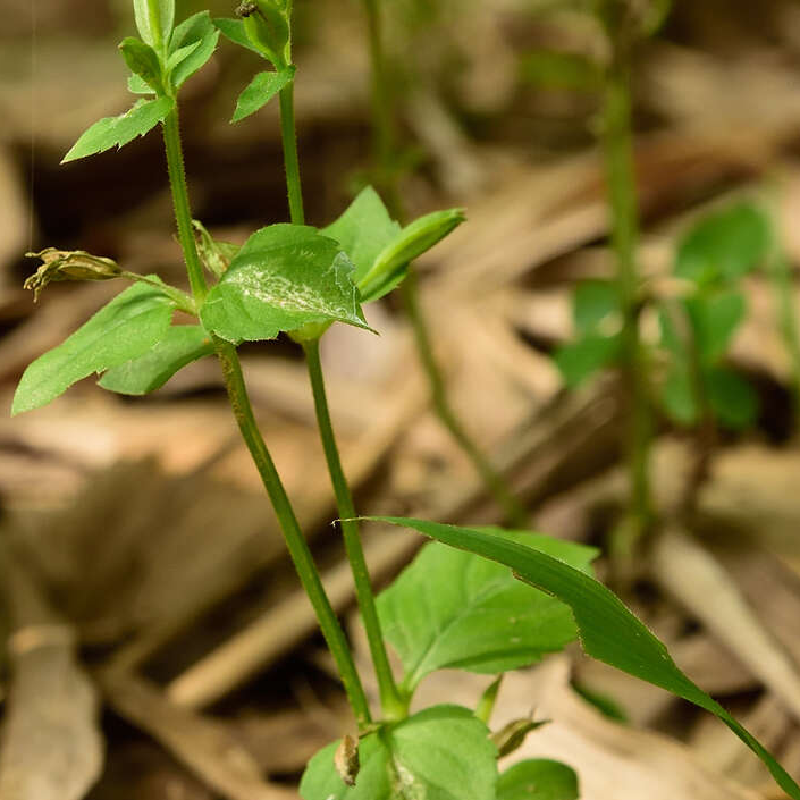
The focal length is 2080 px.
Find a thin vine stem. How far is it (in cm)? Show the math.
Pixel: (327, 410)
Opposite edges: (285, 13), (382, 709)
Size in pixels = √((382 - 285)² + (709 - 13)²) = 703 px
Actual size ≈ 10.7 cm
Depth = focal length × actual size / size in pixels = 2080 × 10.7 / 703 = 31.7 cm
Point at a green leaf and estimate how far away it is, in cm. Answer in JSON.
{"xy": [663, 674], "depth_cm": 30.5}
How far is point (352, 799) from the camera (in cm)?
30.9
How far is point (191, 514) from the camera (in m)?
0.511
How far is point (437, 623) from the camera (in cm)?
34.0
